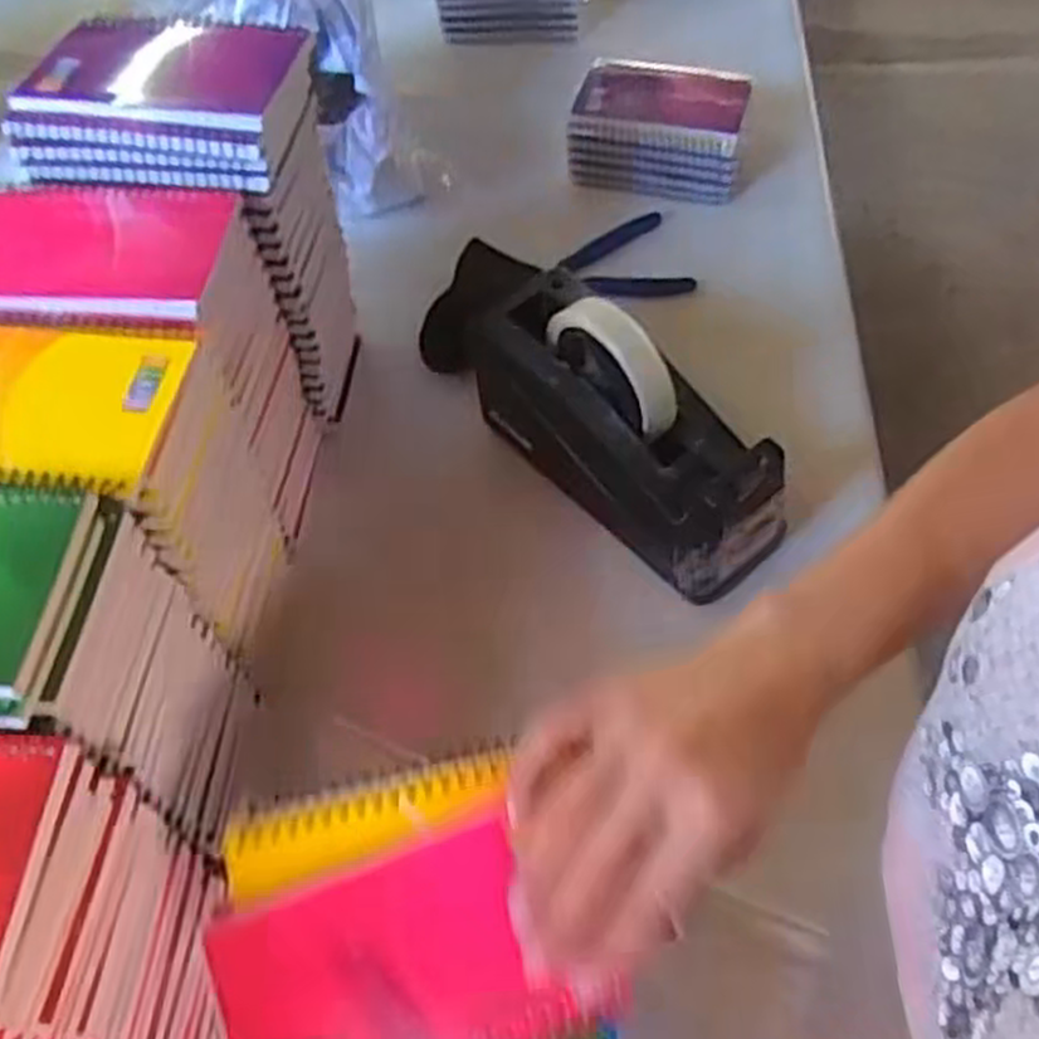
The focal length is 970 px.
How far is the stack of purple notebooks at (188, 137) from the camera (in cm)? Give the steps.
Edge pixels: (9, 91), (352, 371)
Real span ≈ 26.7 cm
Span in pixels = sqrt((352 - 9)^2 + (371 - 91)^2) = 443 px
Distance = focal length * real span / span in pixels = 970 * 26.7 / 443 = 58.5 cm
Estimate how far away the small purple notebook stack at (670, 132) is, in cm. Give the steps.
Edge pixels: (569, 115), (741, 142)
Real span ≈ 13.9 cm
Span in pixels = sqrt((741 - 569)^2 + (142 - 115)^2) = 174 px
Distance = focal length * real span / span in pixels = 970 * 13.9 / 174 = 77.5 cm
